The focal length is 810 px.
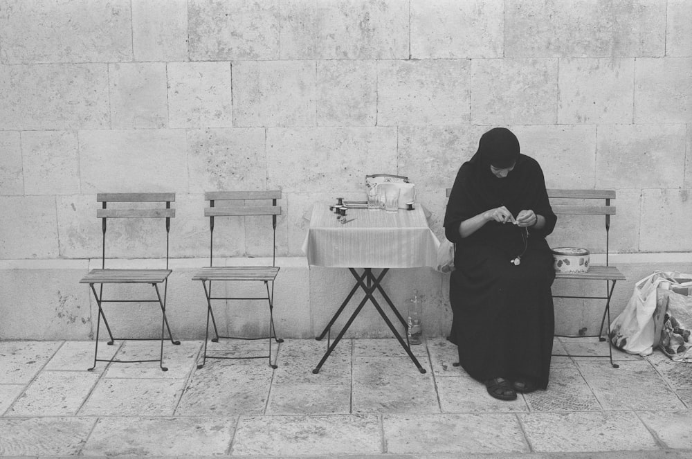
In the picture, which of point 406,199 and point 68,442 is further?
point 406,199

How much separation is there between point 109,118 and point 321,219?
69.2 inches

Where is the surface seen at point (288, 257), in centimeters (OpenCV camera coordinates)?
(-42, 20, 588)

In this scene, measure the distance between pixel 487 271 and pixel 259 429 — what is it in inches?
66.2

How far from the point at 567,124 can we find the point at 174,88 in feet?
9.11

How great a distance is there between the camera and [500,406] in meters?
4.70

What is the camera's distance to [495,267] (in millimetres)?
4977

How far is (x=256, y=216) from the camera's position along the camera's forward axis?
5.84 metres

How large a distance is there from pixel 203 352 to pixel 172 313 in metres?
0.44

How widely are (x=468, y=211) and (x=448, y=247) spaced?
0.44m

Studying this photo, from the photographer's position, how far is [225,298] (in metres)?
5.68

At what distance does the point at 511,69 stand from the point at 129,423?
11.2ft

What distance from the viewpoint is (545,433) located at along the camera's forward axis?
436 cm

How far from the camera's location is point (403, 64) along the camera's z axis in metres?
5.61

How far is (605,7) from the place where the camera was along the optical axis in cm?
555

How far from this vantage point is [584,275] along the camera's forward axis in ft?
17.2

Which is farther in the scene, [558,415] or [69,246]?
[69,246]

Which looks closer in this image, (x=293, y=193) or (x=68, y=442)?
(x=68, y=442)

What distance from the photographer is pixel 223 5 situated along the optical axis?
18.3 feet

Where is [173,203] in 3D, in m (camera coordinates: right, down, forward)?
(-1.25, -0.19, 5.87)

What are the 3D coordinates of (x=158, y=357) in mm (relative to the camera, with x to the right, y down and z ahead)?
(-1278, 874, 5516)
